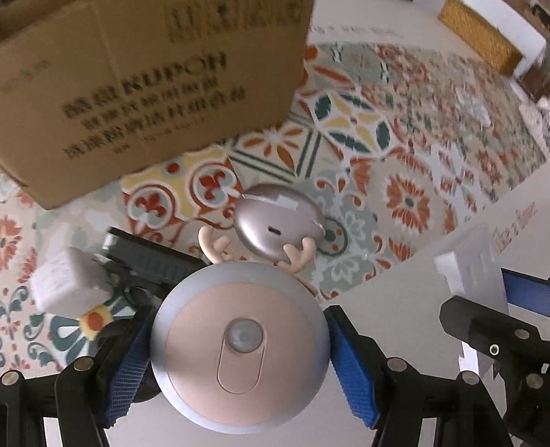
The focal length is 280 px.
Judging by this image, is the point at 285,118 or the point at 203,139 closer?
the point at 203,139

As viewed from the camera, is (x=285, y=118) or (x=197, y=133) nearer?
(x=197, y=133)

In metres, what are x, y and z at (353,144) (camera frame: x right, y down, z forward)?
(0.076, -0.075, 0.250)

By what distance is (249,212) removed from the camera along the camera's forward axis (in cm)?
17.7

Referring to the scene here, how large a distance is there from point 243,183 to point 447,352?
223 millimetres

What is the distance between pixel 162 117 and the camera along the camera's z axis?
0.166 metres

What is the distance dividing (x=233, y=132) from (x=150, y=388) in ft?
0.651

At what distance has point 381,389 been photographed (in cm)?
6.6

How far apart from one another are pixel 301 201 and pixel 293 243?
1.16 inches

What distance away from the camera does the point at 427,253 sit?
8.46 inches

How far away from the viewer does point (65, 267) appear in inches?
4.90

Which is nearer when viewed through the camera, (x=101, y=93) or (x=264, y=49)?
(x=101, y=93)

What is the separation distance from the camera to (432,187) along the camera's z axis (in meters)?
0.246

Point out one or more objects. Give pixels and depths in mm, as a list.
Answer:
- dark grey block (148,258): 155 mm
- white charger (69,286): 122 mm
- silver egg-shaped case (279,227): 172 mm
- round pink deer-antler lamp (241,353): 86 mm
- large cardboard box (134,80): 128 mm

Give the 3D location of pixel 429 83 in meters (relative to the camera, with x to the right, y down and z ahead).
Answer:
(0.239, -0.210, 0.334)

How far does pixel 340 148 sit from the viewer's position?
245mm

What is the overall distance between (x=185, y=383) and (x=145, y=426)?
10.8cm

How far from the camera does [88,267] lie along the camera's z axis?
137 mm
